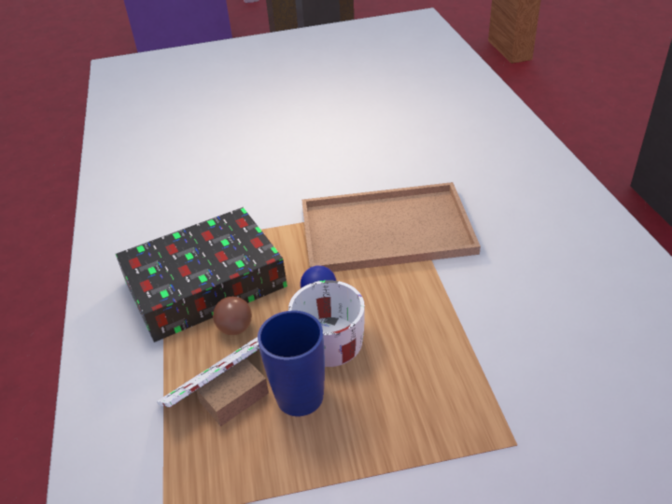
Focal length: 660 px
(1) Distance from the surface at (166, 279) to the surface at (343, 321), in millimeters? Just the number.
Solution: 273
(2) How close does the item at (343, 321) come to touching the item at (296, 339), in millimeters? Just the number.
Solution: 13
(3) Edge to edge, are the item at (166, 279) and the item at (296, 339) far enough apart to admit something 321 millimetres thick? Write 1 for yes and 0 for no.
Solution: 0
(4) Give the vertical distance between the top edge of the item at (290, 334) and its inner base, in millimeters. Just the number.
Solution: 123
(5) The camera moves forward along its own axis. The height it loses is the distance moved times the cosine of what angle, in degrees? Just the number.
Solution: 49
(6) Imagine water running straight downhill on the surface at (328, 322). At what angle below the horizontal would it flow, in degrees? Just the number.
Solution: 2
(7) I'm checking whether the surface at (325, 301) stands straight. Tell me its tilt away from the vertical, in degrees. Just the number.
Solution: 4
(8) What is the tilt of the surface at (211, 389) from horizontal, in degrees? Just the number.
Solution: 0
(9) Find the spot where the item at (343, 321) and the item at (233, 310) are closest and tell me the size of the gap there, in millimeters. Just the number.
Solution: 66
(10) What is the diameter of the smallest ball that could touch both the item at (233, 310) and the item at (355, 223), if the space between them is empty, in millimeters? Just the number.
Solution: 129
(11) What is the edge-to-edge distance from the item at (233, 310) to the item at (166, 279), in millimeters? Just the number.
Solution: 11
